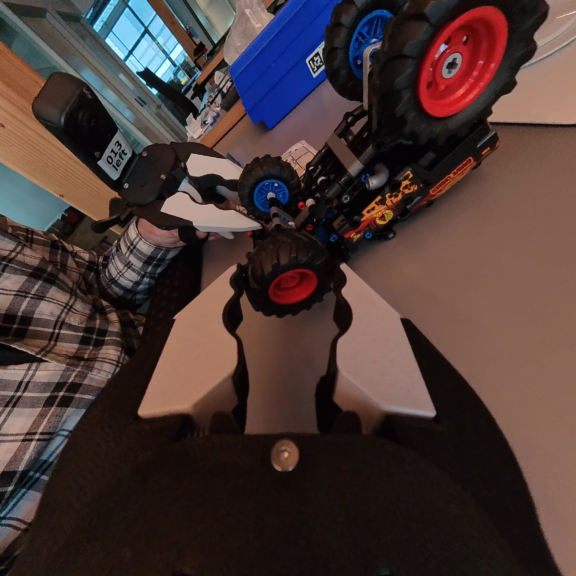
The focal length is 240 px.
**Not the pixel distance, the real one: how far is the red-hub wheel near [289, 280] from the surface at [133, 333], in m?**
0.317 meters

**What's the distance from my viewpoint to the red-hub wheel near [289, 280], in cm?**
14.3 centimeters

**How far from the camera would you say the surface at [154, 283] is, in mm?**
396 millimeters

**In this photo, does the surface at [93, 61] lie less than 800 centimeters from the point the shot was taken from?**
yes

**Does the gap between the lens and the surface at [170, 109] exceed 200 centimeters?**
yes

